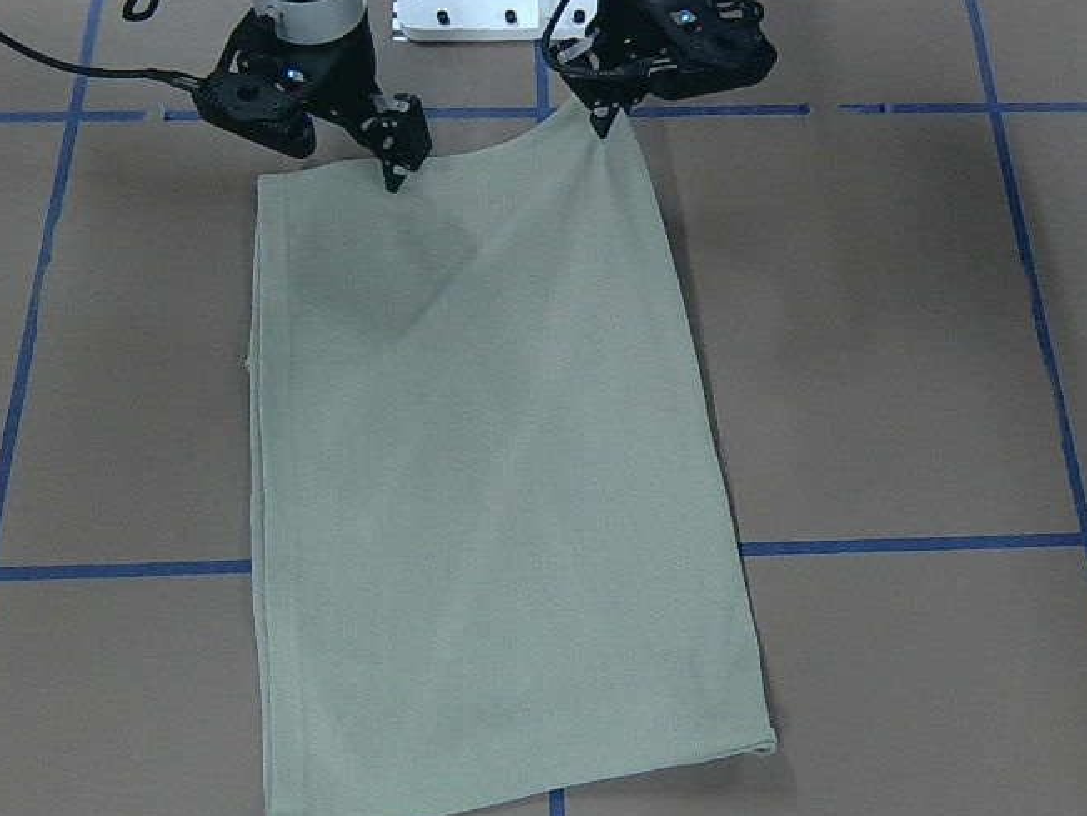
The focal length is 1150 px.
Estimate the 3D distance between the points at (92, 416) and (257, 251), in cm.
17.9
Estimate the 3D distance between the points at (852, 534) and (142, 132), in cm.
67.1
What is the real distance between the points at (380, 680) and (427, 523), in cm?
11.4
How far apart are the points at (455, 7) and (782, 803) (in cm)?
71.9
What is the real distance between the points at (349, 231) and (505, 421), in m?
0.21
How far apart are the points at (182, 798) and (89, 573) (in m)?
0.17
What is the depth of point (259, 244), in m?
0.93
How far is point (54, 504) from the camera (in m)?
0.84
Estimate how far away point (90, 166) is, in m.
0.96
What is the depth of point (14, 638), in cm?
79.6
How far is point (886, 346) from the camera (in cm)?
92.2
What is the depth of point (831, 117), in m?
1.01
